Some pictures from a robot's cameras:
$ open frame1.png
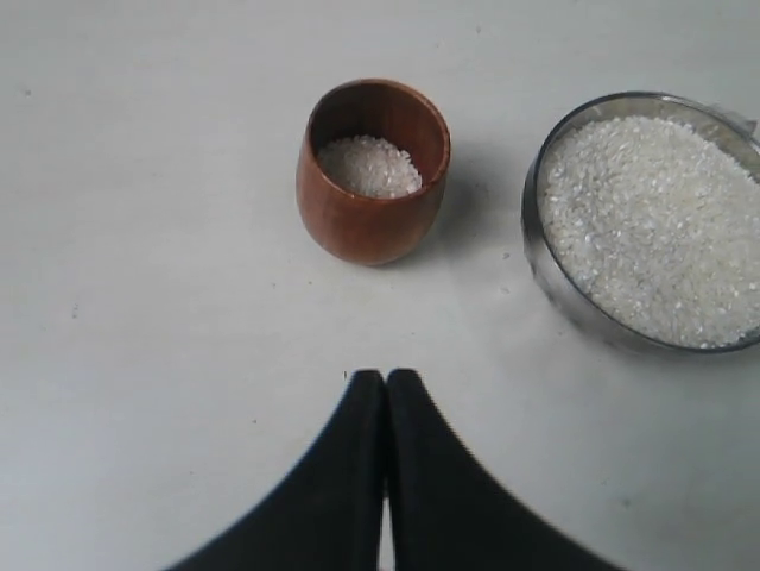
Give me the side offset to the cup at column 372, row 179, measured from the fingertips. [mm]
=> left: 5 millimeters
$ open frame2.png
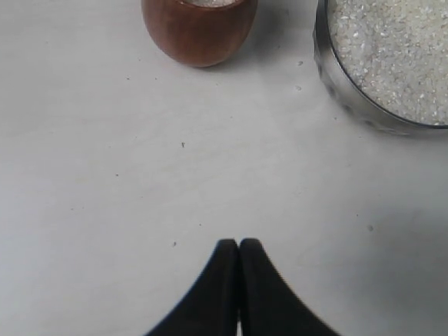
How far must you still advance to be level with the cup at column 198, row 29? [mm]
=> 138 millimeters
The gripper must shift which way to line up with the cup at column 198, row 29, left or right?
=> left
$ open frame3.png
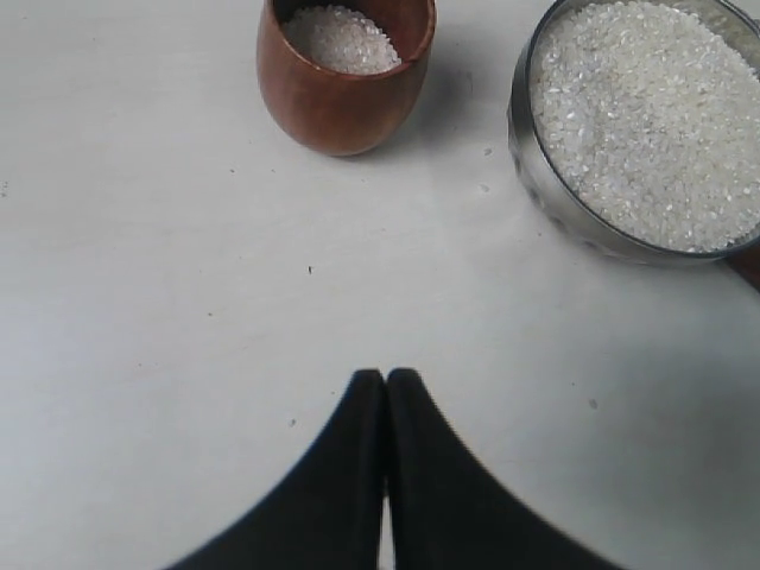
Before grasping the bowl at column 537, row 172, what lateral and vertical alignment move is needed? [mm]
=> right: 67 millimeters and up: 17 millimeters
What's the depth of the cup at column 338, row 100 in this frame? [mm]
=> 233 millimeters
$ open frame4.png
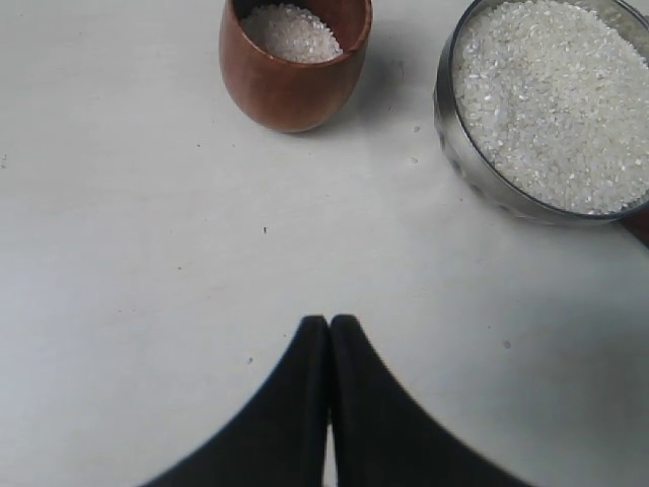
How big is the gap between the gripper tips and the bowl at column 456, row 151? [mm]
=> 170 millimeters
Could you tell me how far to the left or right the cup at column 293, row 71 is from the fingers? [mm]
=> left: 15 millimeters
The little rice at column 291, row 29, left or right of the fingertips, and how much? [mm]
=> left: 19 millimeters
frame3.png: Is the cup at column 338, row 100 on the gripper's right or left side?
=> left
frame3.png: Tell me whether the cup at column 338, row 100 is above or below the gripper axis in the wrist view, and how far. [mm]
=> up: 49 millimeters
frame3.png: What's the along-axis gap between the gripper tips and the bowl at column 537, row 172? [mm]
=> 151 millimeters
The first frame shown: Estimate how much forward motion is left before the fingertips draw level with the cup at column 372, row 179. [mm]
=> 203 millimeters
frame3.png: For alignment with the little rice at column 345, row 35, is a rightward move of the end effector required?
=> no
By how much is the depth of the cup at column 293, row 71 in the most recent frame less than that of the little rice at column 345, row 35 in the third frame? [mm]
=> 53 millimeters
